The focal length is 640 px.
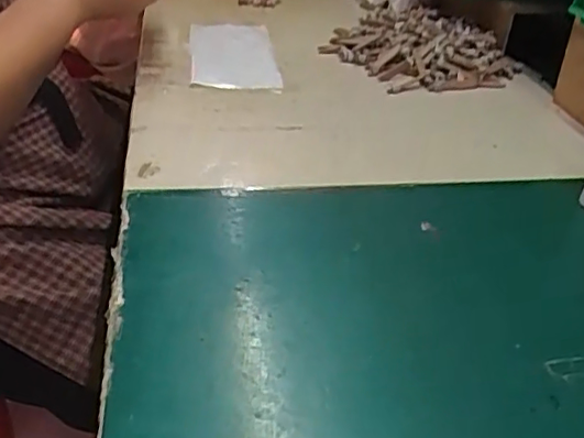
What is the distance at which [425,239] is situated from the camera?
452 mm

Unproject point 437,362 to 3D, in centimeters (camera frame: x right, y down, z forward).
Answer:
(7.8, 7.7, 34.5)

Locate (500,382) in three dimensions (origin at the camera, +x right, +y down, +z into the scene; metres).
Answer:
(0.109, 0.085, 0.336)

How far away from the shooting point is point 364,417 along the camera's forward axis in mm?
308

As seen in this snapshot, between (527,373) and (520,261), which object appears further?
(520,261)

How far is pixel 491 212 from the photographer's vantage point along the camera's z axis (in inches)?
19.03

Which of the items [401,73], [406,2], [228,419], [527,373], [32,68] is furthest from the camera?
[406,2]

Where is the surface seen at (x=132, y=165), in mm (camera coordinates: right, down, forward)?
(-134, -45, 538)

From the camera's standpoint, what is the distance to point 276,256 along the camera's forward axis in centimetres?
42.9

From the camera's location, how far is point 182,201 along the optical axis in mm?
491

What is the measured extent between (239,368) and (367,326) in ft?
0.265

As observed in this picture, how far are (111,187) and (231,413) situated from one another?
0.606 m

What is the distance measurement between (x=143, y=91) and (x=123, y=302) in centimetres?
41.1

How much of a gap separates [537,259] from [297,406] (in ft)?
0.686

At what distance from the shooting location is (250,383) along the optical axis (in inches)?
12.70

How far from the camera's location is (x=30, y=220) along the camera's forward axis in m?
0.700

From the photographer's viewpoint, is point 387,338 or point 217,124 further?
point 217,124

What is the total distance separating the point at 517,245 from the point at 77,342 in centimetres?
42.9

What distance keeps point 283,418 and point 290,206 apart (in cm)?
20.6

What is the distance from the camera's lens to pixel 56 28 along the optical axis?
2.233ft

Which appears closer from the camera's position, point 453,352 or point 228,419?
point 228,419

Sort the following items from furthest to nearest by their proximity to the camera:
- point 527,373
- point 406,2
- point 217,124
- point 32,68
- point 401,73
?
point 406,2 → point 401,73 → point 32,68 → point 217,124 → point 527,373

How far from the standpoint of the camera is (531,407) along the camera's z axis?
0.323 metres
